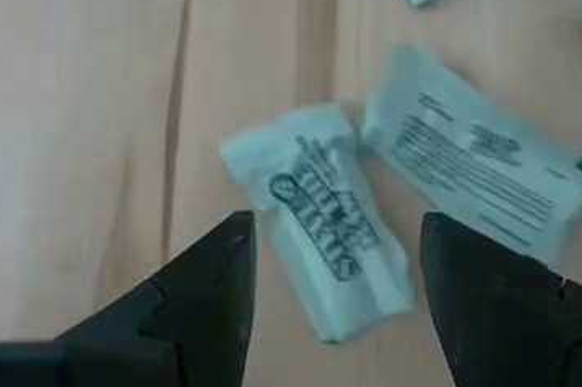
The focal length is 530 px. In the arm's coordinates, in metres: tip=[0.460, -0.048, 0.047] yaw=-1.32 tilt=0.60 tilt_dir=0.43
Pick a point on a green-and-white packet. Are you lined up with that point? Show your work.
Green-and-white packet: at (290, 160)
Where the gripper would land if lowered vertically: (344, 241)
Error right in the image: about -0.013 m
Error up in the image: about 0.021 m
Image right, in the arm's axes = (cos(yaw), sin(yaw)) = (cos(-1.32), sin(-1.32)) = (0.248, -0.969)
Image up, in the arm's axes = (-sin(yaw), cos(yaw)) = (0.969, 0.248)
Move = error right * image right + error up * image up = -0.013 * (0.248, -0.969) + 0.021 * (0.969, 0.248) = (0.017, 0.018) m
New position = tip + move = (0.460, -0.048) + (0.017, 0.018) = (0.477, -0.030) m
Length of the move = sqrt(0.017^2 + 0.018^2) = 0.025 m
Lined up (within 0.02 m)? 0.025 >= 0.02, so no
